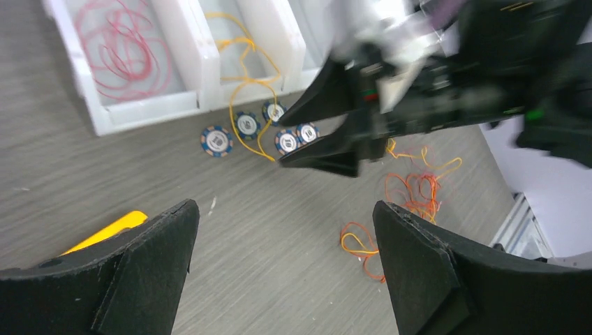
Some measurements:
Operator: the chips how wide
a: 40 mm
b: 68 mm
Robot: a
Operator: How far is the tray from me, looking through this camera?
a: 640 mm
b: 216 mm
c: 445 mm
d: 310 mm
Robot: d
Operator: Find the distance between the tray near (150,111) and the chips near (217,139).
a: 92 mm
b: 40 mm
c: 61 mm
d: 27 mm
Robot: a
